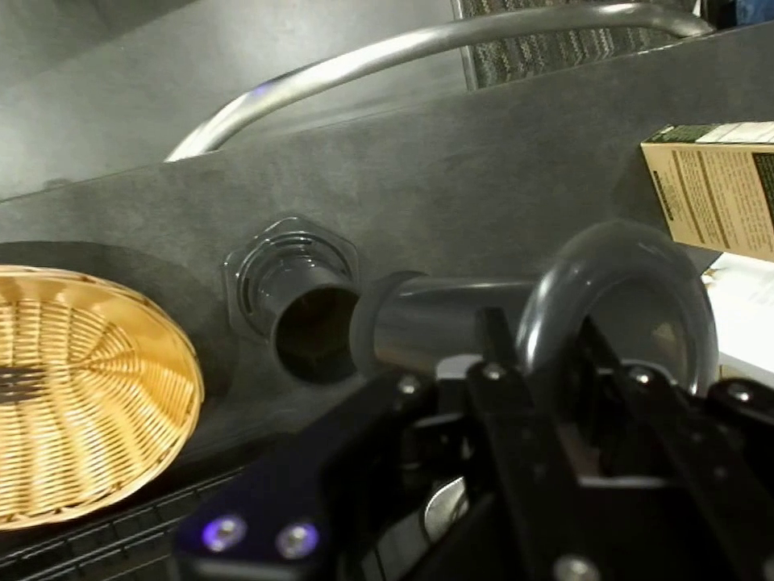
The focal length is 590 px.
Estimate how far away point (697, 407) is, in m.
0.12
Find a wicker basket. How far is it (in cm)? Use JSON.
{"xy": [117, 403], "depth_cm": 40.0}
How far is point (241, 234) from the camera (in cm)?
41.1
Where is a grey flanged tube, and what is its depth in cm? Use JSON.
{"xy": [451, 310], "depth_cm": 21.4}
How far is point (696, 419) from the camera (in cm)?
10.4
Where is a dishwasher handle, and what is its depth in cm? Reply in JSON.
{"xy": [368, 66], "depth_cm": 50.5}
